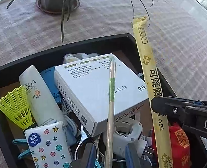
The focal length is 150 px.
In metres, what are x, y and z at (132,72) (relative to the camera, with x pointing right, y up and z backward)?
(0.050, 0.021, -0.268)

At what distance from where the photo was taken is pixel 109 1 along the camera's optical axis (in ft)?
1.68

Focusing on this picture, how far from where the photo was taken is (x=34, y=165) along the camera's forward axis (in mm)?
196

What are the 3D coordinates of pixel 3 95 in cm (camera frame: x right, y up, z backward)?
(-18.3, -1.5, -23.7)

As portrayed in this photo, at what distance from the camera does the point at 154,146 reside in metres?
0.22

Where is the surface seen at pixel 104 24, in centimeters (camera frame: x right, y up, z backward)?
(0.3, 17.6, -42.5)

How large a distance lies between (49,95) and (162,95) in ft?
0.52

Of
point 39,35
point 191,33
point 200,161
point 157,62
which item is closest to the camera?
point 200,161

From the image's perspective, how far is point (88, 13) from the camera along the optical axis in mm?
432

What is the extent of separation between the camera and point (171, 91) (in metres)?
0.30

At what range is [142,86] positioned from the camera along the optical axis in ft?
0.80

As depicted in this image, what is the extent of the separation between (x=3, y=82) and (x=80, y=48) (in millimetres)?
159

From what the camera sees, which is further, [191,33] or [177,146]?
[191,33]

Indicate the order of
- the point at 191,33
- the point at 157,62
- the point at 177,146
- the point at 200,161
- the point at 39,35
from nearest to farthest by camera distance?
1. the point at 177,146
2. the point at 200,161
3. the point at 39,35
4. the point at 157,62
5. the point at 191,33

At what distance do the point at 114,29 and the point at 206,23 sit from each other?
882 mm

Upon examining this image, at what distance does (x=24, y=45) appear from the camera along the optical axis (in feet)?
1.02

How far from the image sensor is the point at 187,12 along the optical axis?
79.7 centimetres

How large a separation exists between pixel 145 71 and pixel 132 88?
0.06 meters

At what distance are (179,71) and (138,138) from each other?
0.30 metres

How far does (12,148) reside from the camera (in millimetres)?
175

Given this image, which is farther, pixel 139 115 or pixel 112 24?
pixel 112 24

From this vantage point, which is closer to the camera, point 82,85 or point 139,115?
point 82,85

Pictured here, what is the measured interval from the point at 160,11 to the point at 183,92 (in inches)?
16.73
